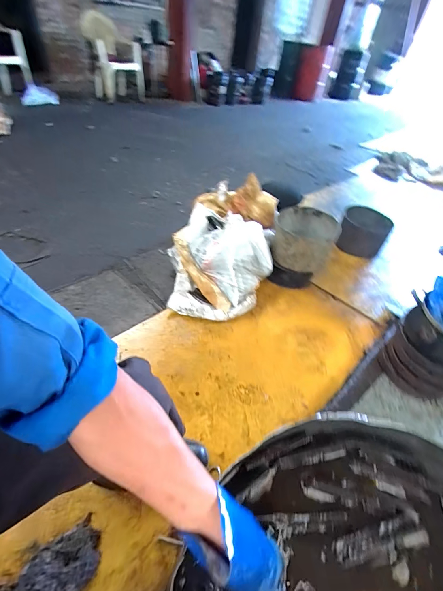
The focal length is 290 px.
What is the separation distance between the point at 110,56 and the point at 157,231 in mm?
1442

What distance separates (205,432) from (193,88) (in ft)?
8.158

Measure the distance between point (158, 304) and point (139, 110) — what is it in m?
1.827

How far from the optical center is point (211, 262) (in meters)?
1.206

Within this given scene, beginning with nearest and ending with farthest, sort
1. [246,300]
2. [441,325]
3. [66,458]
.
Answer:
[66,458]
[441,325]
[246,300]

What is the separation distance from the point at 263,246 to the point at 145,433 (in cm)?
105.6

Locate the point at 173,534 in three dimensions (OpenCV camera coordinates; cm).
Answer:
(-11.4, 56.2, 68.6)

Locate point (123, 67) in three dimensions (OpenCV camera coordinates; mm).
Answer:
(-710, -1643, 2110)

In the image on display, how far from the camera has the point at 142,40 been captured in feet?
5.912

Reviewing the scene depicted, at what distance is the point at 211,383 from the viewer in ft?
3.230

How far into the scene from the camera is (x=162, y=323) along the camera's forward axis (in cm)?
114.9

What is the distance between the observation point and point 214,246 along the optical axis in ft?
4.007

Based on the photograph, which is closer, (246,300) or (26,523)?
(26,523)

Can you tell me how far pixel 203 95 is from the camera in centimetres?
244.8

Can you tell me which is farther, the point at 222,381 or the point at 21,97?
the point at 21,97

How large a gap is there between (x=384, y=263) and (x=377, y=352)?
2.541 ft

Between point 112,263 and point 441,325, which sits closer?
point 441,325

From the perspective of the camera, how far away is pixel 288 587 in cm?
39.2

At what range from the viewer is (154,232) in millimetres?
1570

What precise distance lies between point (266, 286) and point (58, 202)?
1.192 m

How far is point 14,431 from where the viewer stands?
27.1 centimetres

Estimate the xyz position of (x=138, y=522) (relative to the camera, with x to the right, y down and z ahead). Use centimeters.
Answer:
(-19.9, 54.7, 70.3)

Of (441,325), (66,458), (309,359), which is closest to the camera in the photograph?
(66,458)
